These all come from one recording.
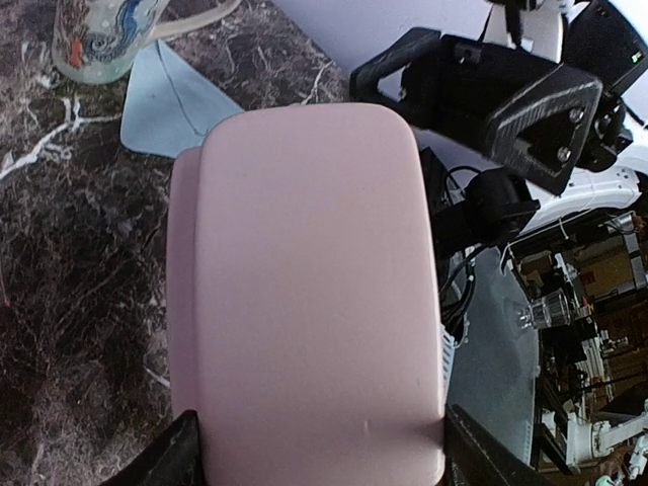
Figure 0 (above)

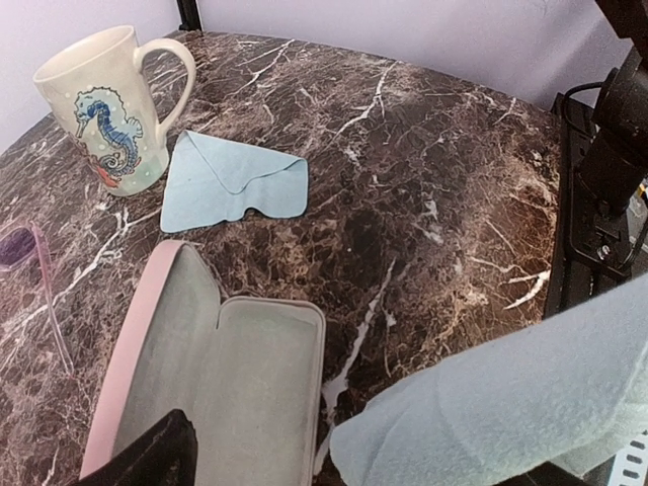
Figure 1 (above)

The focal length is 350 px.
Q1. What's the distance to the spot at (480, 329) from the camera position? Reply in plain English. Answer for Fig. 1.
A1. From the look of it, the spot at (480, 329) is 20.7 centimeters from the camera.

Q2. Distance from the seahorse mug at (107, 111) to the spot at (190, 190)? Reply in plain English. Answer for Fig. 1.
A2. The distance separating the spot at (190, 190) and the seahorse mug at (107, 111) is roughly 10.3 centimeters.

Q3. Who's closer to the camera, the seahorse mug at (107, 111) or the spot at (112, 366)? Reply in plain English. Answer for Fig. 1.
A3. Measured from the camera, the closer of the seahorse mug at (107, 111) and the spot at (112, 366) is the spot at (112, 366).

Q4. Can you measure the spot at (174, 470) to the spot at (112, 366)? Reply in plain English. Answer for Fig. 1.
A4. The real-world distance between the spot at (174, 470) and the spot at (112, 366) is approximately 6.6 centimeters.

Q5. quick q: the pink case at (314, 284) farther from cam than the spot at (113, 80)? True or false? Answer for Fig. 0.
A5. False.

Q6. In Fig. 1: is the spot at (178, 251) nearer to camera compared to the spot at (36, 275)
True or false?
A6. True.

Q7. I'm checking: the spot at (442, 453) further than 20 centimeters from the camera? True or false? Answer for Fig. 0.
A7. False.

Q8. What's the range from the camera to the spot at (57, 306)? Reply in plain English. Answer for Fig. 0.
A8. Along the camera's viewing axis, the spot at (57, 306) is 15.9 centimeters out.

